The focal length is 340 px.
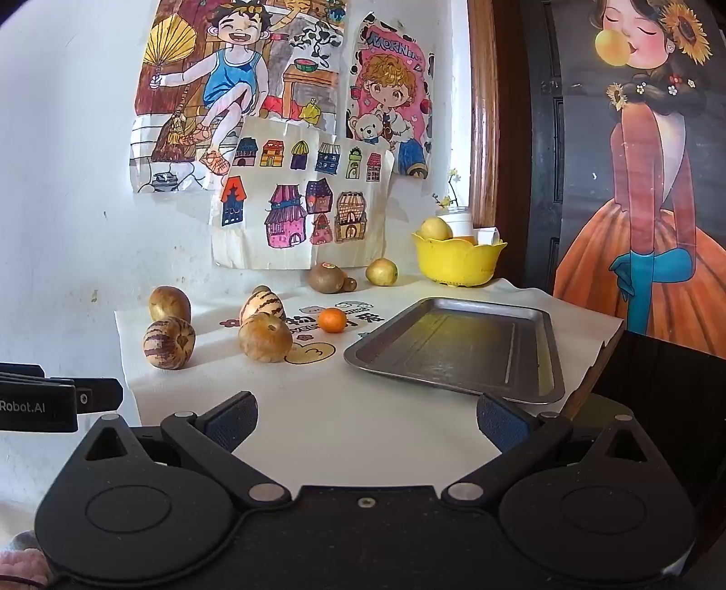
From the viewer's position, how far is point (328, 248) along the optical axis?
2.068 ft

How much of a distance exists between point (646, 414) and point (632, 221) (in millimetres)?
538

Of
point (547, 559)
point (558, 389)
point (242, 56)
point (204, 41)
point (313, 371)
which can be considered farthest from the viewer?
point (242, 56)

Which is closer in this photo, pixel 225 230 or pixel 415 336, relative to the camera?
pixel 415 336

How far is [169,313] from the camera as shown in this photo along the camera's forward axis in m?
0.339

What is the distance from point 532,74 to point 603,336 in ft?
2.722

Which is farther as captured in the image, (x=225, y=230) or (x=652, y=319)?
(x=652, y=319)

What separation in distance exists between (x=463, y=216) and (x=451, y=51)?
523mm

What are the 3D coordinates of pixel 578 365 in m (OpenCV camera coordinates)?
(0.237, 0.060, 0.324)

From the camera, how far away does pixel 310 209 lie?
0.585m

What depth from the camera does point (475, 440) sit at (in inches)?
8.41

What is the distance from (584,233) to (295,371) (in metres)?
0.856

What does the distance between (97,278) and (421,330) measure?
0.476 m

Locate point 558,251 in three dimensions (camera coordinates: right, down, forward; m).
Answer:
(0.545, -0.174, 0.842)

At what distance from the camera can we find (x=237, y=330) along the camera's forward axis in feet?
1.276

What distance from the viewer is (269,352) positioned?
0.298 m

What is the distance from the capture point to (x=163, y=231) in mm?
437

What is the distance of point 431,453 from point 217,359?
0.221 m

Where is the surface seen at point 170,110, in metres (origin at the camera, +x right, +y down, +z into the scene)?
(-0.294, -0.304, 0.379)

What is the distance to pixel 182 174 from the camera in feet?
1.413

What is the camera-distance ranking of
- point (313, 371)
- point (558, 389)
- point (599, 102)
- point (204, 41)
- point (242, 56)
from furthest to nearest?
point (599, 102), point (242, 56), point (204, 41), point (313, 371), point (558, 389)

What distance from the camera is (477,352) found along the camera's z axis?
1.203 ft
